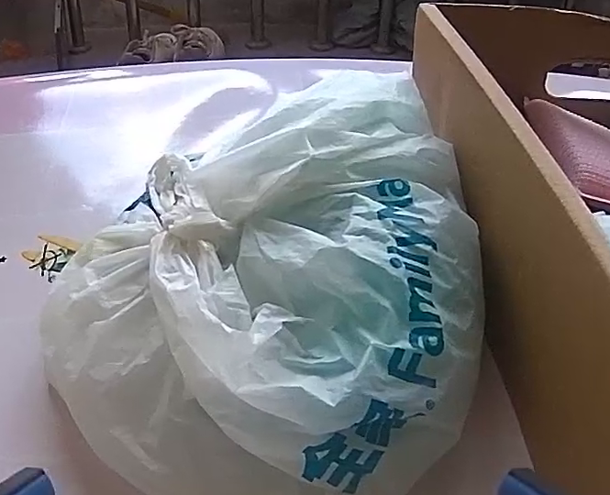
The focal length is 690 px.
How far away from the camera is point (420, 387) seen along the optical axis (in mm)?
265

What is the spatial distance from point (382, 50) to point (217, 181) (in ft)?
4.498

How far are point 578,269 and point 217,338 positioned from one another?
0.143 metres

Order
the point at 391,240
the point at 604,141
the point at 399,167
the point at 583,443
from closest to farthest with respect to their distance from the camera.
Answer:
the point at 583,443 → the point at 391,240 → the point at 399,167 → the point at 604,141

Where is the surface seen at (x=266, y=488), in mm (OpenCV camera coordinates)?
(-15, 94, 255)

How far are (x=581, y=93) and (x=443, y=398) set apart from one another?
1.087ft

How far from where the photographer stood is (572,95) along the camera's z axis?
0.494 m

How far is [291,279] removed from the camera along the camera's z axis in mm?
283

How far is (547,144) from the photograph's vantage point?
44.8 centimetres

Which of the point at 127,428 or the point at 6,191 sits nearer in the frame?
the point at 127,428

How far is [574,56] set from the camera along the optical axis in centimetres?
46.9

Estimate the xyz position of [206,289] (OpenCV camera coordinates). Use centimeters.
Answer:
(-4.0, 1.7, 28.0)

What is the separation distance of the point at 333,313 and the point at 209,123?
0.970 ft

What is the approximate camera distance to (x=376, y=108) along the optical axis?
1.120ft

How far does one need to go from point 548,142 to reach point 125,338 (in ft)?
1.036

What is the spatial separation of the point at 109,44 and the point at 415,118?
1.384m

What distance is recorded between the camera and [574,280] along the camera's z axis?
25.6cm

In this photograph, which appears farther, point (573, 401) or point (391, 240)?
point (391, 240)

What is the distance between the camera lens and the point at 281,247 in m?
0.292

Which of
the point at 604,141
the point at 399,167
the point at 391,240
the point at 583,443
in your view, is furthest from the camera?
the point at 604,141

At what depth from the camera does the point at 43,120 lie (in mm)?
541

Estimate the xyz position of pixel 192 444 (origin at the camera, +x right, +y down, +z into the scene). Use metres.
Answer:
(-0.045, 0.078, 0.262)

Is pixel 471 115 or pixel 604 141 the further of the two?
pixel 604 141
